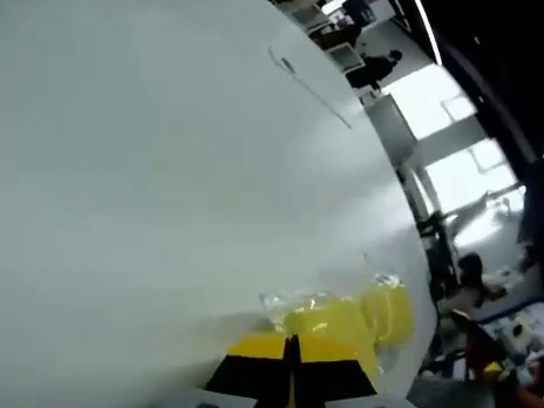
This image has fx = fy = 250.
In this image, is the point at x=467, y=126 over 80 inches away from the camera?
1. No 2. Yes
2
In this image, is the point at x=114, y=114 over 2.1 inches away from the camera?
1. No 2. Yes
2
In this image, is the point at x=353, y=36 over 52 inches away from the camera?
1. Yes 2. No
1
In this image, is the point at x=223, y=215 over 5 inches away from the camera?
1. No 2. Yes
2
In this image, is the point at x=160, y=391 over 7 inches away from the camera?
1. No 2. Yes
1
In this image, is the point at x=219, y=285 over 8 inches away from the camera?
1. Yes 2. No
2
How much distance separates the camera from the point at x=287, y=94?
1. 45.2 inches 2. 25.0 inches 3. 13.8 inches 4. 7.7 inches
3
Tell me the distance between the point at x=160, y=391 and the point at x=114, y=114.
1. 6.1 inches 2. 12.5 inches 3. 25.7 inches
1
